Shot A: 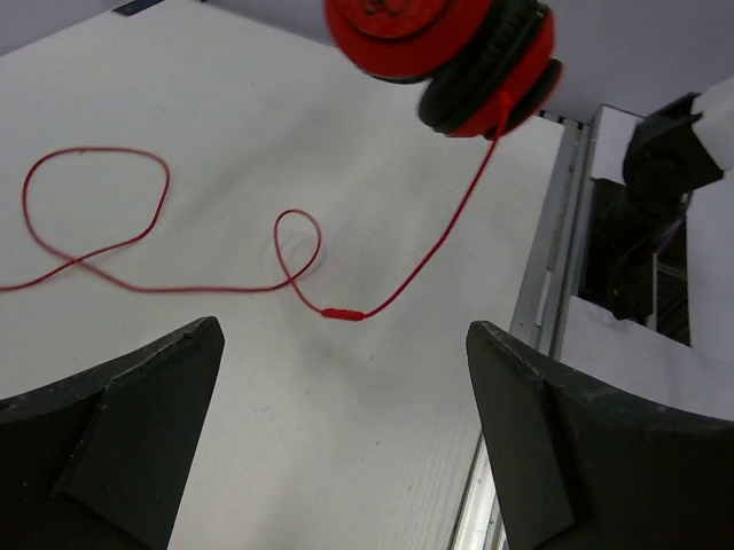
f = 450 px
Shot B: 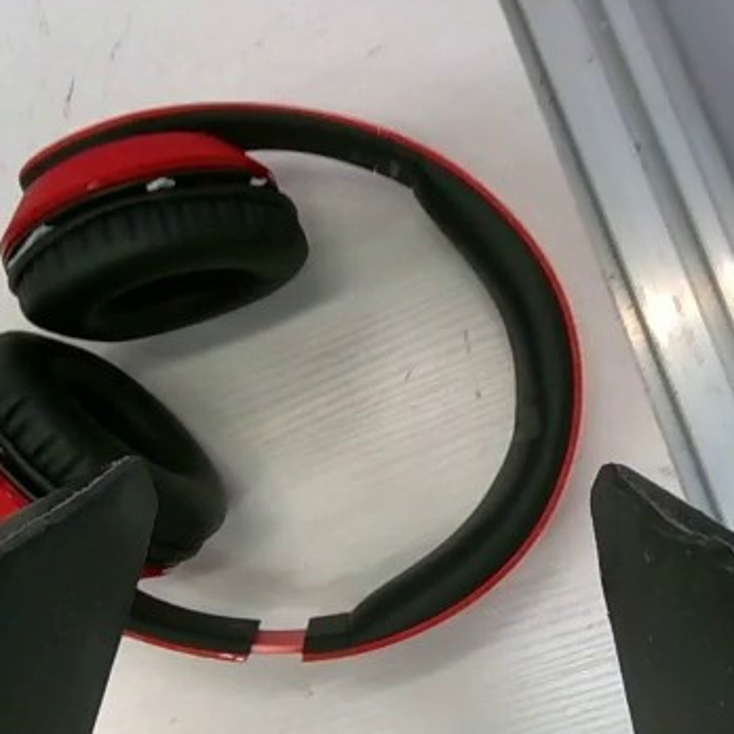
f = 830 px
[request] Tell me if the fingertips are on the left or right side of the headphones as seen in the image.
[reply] right
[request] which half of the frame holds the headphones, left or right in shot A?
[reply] right
